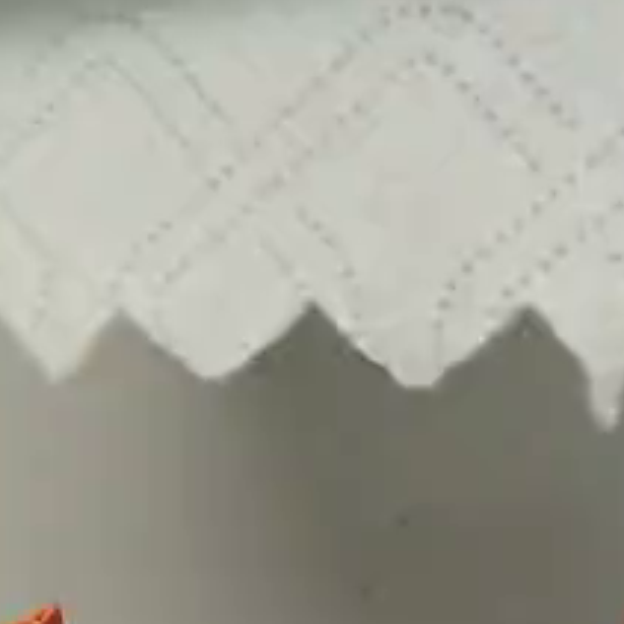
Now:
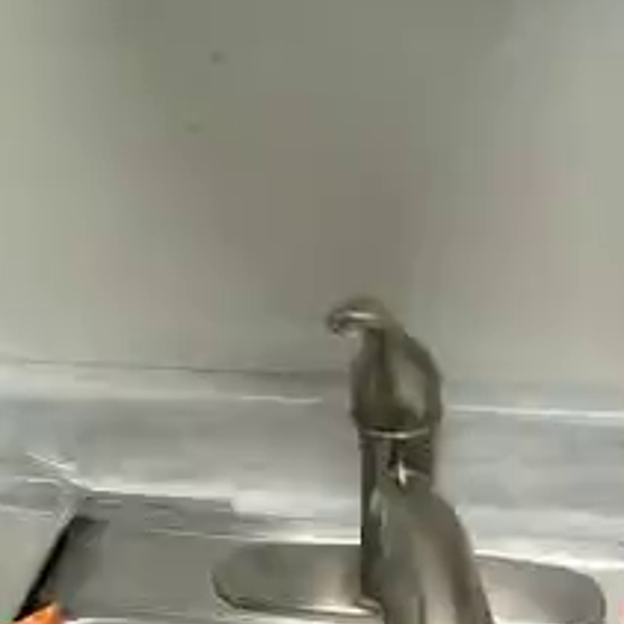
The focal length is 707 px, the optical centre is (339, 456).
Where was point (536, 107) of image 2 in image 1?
out of view
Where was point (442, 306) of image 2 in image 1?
out of view
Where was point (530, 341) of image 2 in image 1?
out of view
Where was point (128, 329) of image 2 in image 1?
out of view
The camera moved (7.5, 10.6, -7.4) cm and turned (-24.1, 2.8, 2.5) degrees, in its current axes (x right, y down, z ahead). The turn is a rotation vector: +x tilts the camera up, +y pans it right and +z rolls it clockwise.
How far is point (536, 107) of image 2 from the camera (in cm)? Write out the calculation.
In image 1: out of view, so can't triangulate
Depth ≈ 35.8 cm
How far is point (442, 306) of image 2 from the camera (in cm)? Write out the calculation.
In image 1: out of view, so can't triangulate
Depth ≈ 44.9 cm
